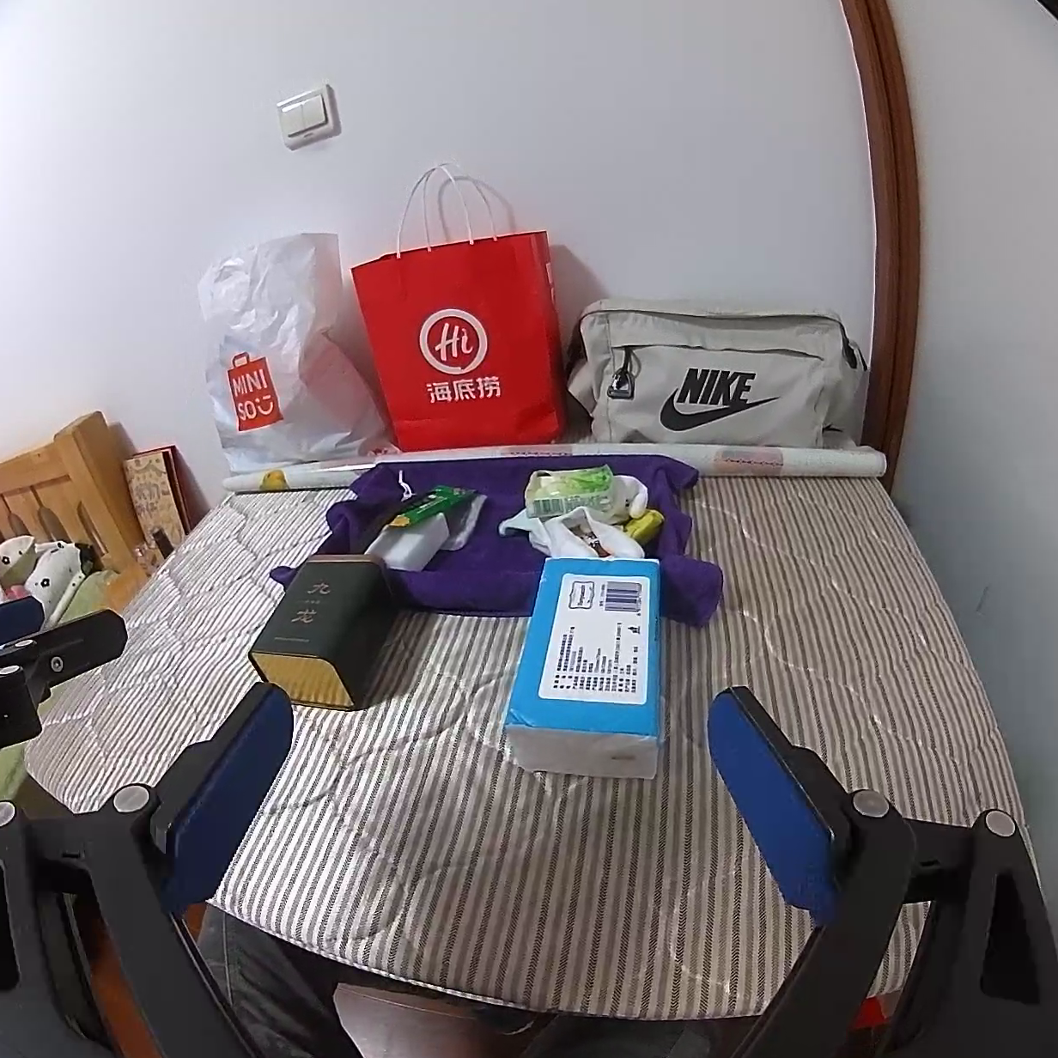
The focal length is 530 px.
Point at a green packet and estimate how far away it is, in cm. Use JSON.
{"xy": [555, 494], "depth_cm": 45.0}
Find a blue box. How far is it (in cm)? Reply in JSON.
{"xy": [583, 710], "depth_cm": 29.2}
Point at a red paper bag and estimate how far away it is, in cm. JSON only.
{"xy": [459, 319], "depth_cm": 59.6}
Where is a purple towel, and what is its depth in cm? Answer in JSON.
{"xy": [492, 574], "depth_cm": 43.7}
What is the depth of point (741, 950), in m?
0.20
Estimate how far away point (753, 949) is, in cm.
20.2
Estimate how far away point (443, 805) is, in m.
0.32
